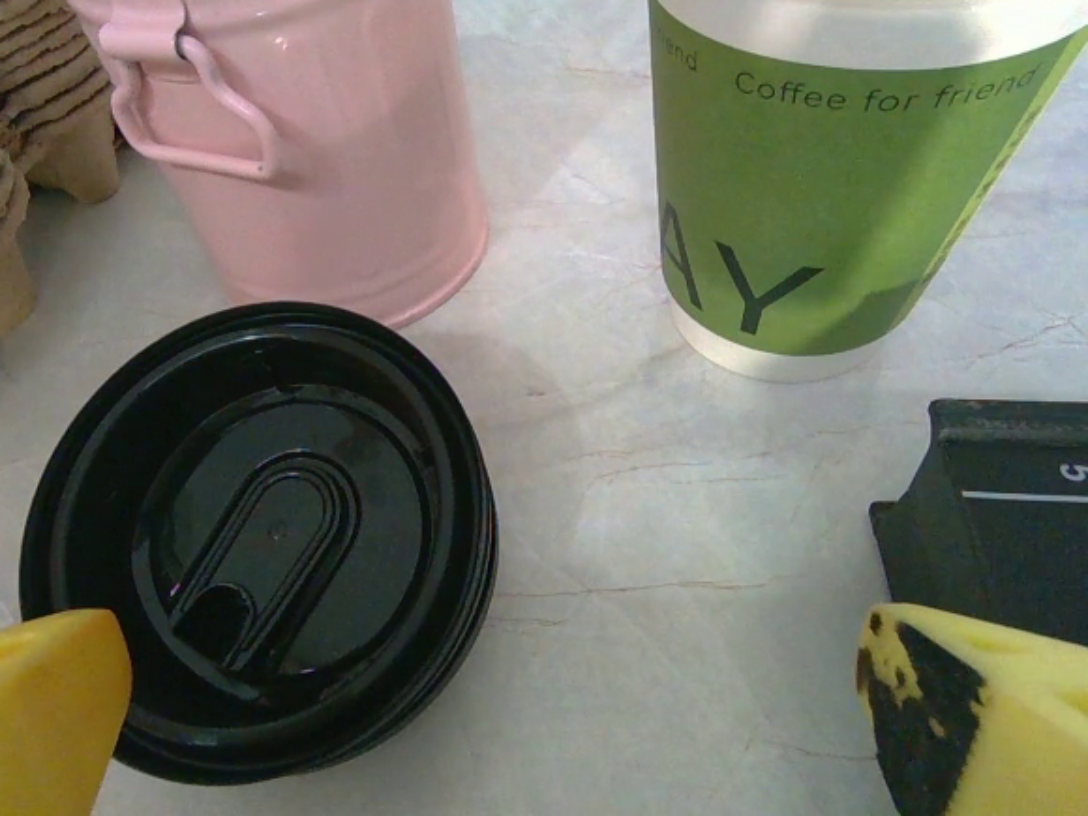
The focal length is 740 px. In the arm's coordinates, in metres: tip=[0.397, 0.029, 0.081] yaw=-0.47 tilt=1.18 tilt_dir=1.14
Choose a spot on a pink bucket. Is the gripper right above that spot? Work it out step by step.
Pink bucket: at (276, 47)
Spot straight below the gripper: (525, 777)
Offset right in the image ≈ -0.041 m
Offset up in the image ≈ 0.116 m
Image right, in the arm's axes = (cos(yaw), sin(yaw)) = (cos(-0.47), sin(-0.47)) = (0.892, -0.453)
Image up, in the arm's axes = (-sin(yaw), cos(yaw)) = (0.453, 0.892)
Move = offset right × image right + offset up × image up = -0.041 × (0.892, -0.453) + 0.116 × (0.453, 0.892) = (0.016, 0.122) m
Target = tip + move = (0.397, 0.029) + (0.016, 0.122) = (0.413, 0.151) m
Distance to move = √(0.016² + 0.122²) = 0.123 m
Lined up (within 0.02 m)? 0.123 ≥ 0.02, so no
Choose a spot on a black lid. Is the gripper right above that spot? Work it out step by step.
Black lid: at (269, 496)
Spot straight below the gripper: (525, 777)
Offset right in the image ≈ -0.051 m
Offset up in the image ≈ 0.049 m
Image right, in the arm's axes = (cos(yaw), sin(yaw)) = (cos(-0.47), sin(-0.47)) = (0.892, -0.453)
Image up, in the arm's axes = (-sin(yaw), cos(yaw)) = (0.453, 0.892)
Move = offset right × image right + offset up × image up = -0.051 × (0.892, -0.453) + 0.049 × (0.453, 0.892) = (-0.023, 0.067) m
Target = tip + move = (0.397, 0.029) + (-0.023, 0.067) = (0.374, 0.096) m
Distance to move = √((-0.023)² + 0.067²) = 0.071 m
Lined up (within 0.02 m)? 0.071 ≥ 0.02, so no
